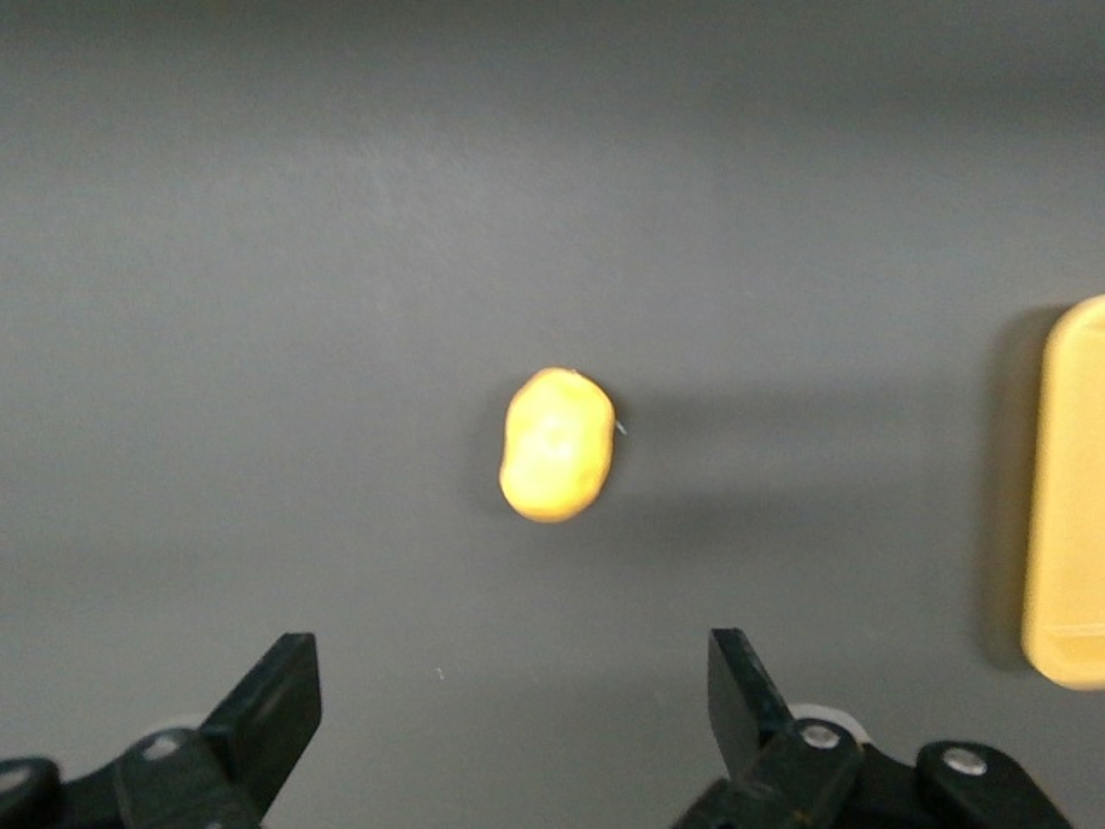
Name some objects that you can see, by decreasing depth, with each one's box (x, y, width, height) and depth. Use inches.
- yellow plastic tray: [1022, 297, 83, 392]; 18.3 in
- yellow potato: [499, 368, 116, 155]; 15.5 in

